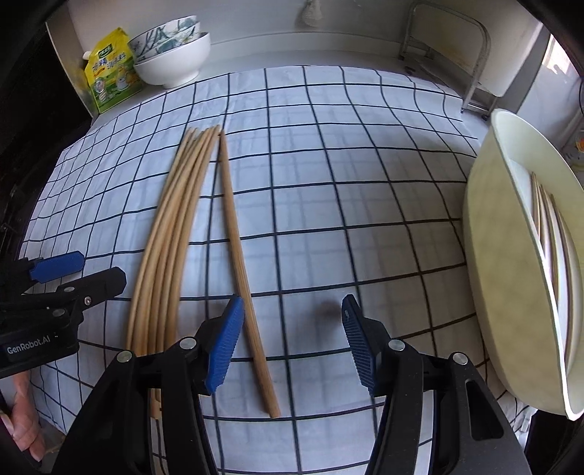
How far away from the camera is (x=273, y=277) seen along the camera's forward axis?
13.7cm

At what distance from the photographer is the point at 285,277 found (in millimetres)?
137

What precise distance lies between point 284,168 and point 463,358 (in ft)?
0.557

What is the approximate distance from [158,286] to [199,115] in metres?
0.196

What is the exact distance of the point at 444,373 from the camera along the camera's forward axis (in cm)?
6.2

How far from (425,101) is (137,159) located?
35.6 cm

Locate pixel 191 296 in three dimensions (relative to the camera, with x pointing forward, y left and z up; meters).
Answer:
(0.133, 0.066, -0.030)

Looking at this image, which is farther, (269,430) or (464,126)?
(464,126)

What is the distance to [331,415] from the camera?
0.334ft

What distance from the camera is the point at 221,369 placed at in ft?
0.254

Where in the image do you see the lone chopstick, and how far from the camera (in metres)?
[241, 263], 0.139 metres

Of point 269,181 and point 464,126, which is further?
point 464,126

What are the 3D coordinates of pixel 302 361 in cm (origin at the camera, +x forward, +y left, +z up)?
(11.7, -0.5, -6.3)

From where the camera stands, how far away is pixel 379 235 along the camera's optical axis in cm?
14.6

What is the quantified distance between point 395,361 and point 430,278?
8.8cm

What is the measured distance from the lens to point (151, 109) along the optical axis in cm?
21.7

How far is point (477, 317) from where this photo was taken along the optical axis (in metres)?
0.117

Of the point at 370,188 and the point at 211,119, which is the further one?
the point at 211,119
